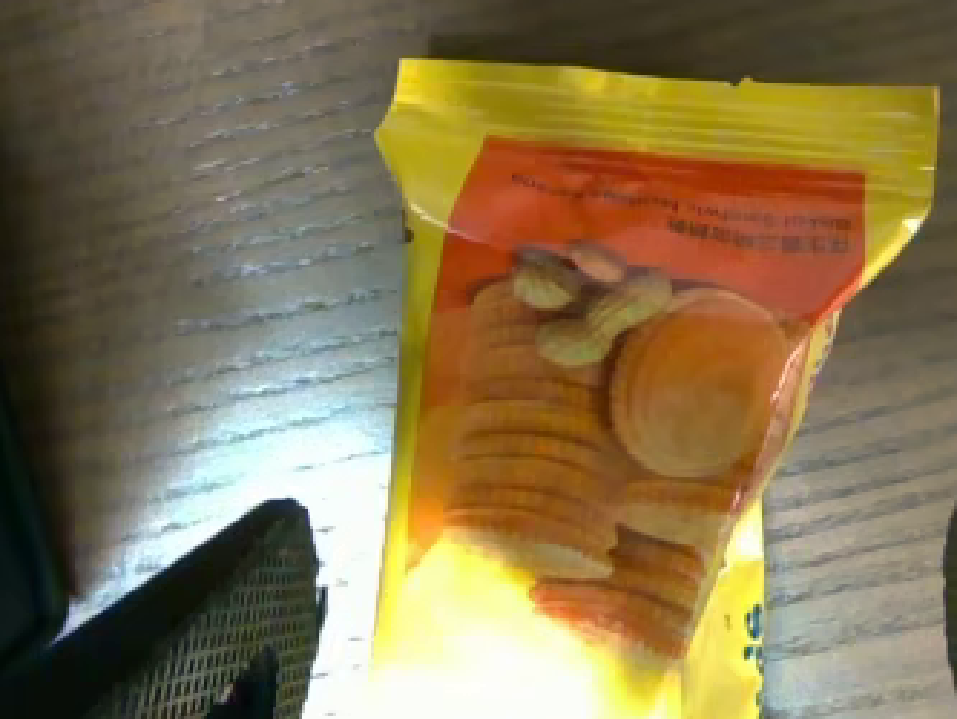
Right now, the yellow snack packet @ x=656, y=220 is 4 cm from the gripper tips.
